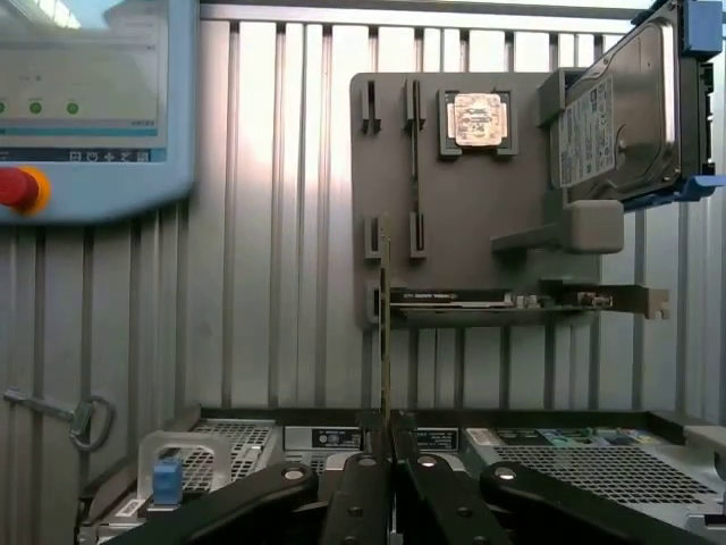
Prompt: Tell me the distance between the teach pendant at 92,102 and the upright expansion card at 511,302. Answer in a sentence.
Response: Measured in 3D, the distance from the teach pendant at 92,102 to the upright expansion card at 511,302 is 350 mm.

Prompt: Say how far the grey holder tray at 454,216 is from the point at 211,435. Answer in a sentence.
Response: The distance from the grey holder tray at 454,216 to the point at 211,435 is 249 mm.

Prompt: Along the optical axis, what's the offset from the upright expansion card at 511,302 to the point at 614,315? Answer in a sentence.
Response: In this image, the point at 614,315 is behind the upright expansion card at 511,302 by roughly 81 mm.

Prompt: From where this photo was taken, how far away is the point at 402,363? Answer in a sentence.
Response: The camera sees the point at 402,363 at a depth of 383 mm.

